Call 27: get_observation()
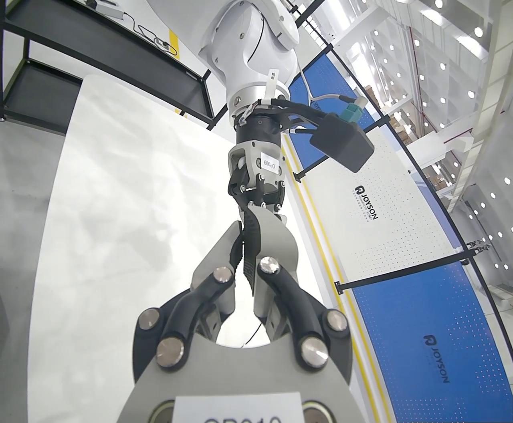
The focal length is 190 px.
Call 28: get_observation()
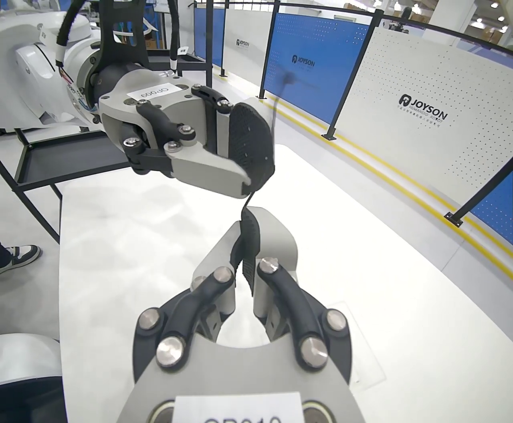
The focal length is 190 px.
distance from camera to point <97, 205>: 36.3 centimetres
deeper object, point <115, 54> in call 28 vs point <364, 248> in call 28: Point <364, 248> in call 28
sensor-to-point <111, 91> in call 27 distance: 35.3 centimetres
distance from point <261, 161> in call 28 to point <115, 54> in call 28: 14.9 centimetres
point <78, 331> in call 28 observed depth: 22.6 centimetres
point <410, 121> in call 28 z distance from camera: 107.4 centimetres
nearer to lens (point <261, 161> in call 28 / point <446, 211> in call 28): Point <261, 161> in call 28
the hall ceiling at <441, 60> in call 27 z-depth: 351.9 centimetres
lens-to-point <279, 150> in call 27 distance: 24.0 centimetres
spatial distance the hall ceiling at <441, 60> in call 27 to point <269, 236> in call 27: 625.6 centimetres
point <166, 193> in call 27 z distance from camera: 34.1 centimetres
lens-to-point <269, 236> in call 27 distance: 9.8 centimetres
